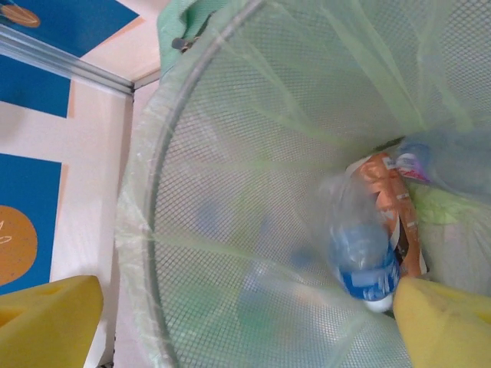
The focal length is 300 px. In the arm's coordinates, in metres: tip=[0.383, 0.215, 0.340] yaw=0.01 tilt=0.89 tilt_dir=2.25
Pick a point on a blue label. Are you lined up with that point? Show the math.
Blue label: pixel (361, 262)
Spot straight below the gripper: (408, 256)
Error right in the image ≈ -0.042 m
Error up in the image ≈ -0.007 m
Image right, in the arm's axes = (cos(yaw), sin(yaw)) = (cos(0.01), sin(0.01)) = (1.000, 0.010)
Image up, in the arm's axes = (-sin(yaw), cos(yaw)) = (-0.010, 1.000)
Move = error right × image right + error up × image up = -0.042 × (1.000, 0.010) + (-0.007) × (-0.010, 1.000) = (-0.042, -0.007) m
New position = tip + move = (0.383, 0.215) + (-0.042, -0.007) = (0.341, 0.208) m
Length of the move = √((-0.042)² + (-0.007)²) = 0.043 m
Lined up (within 0.02 m)? 0.043 ≥ 0.02, so no
